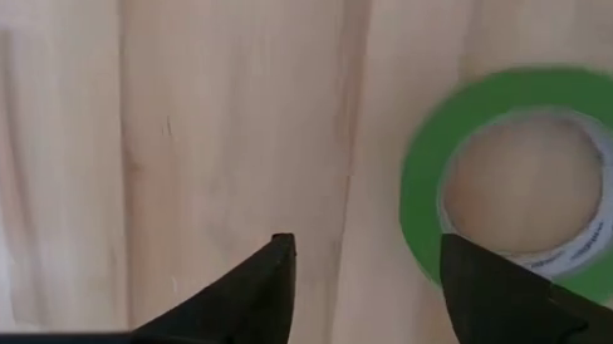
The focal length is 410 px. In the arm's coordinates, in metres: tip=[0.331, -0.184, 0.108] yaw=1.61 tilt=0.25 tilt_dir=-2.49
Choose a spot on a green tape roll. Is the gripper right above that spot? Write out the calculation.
Green tape roll: pixel (597, 264)
Spot straight below the gripper: (384, 188)
Offset right in the image ≈ 0.104 m
Offset up in the image ≈ -0.032 m
Image right, in the arm's axes = (cos(yaw), sin(yaw)) = (cos(1.61), sin(1.61)) = (-0.039, 0.999)
Image up, in the arm's axes = (-sin(yaw), cos(yaw)) = (-0.999, -0.039)
Move = offset right × image right + offset up × image up = 0.104 × (-0.039, 0.999) + (-0.032) × (-0.999, -0.039) = (0.028, 0.105) m
Goal = tip + move = (0.331, -0.184) + (0.028, 0.105) = (0.359, -0.079) m
Distance to move = √(0.028² + 0.105²) = 0.109 m
Lined up (within 0.02 m)? 0.109 ≥ 0.02, so no
